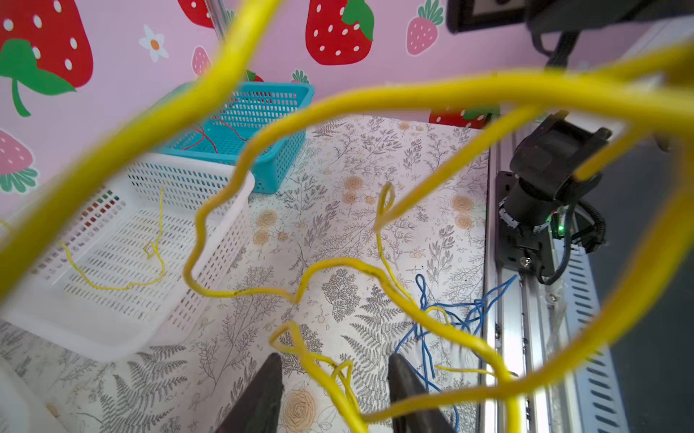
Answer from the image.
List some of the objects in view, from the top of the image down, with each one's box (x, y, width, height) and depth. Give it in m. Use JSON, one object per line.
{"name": "turquoise plastic basket", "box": [157, 82, 157, 111], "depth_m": 0.498}
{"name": "white plastic basket", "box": [0, 154, 254, 207], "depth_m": 0.449}

